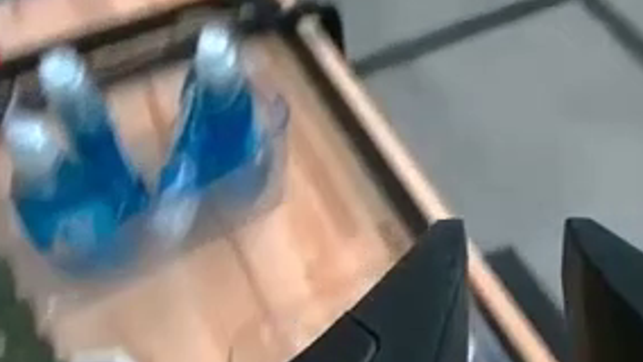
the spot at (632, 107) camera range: 179.3 centimetres
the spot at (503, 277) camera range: 98.6 centimetres
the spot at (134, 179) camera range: 65.4 centimetres
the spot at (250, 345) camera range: 61.6 centimetres
